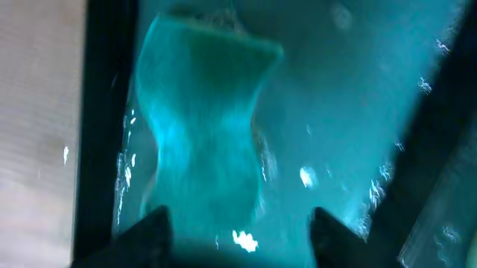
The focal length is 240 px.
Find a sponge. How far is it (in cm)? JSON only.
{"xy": [205, 134], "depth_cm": 12.8}
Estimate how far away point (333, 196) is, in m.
0.17
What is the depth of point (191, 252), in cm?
17.9
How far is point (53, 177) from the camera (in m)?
0.17
